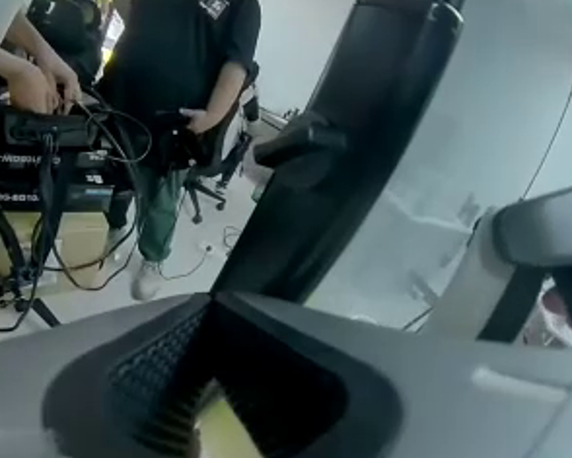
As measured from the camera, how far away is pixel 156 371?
78mm

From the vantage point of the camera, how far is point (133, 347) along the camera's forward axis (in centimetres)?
6.8

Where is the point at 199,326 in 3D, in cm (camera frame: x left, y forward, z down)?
(2.8, 10.0, 3.4)

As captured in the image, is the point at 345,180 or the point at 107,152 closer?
the point at 345,180

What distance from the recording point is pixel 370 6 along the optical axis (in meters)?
0.07

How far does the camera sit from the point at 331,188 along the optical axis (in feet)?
0.31

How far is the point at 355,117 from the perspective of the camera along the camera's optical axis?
86 millimetres

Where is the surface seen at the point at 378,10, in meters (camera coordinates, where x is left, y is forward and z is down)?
(-0.032, 0.074, -0.062)

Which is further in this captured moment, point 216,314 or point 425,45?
point 216,314

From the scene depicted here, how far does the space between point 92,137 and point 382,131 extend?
66.0 cm

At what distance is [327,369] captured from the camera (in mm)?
69

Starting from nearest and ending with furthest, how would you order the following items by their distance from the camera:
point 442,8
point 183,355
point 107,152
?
point 442,8
point 183,355
point 107,152

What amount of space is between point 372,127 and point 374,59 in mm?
20

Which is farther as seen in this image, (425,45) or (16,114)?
(16,114)

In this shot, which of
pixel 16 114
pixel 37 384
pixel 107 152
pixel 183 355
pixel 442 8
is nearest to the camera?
pixel 37 384

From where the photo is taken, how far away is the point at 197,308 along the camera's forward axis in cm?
9.8

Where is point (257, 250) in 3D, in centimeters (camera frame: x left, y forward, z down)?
(1.0, 11.4, 0.8)

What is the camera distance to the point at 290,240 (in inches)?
4.11

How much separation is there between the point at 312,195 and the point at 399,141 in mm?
32

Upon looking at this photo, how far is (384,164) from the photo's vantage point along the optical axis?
9.0cm

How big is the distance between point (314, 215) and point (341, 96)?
0.04 m
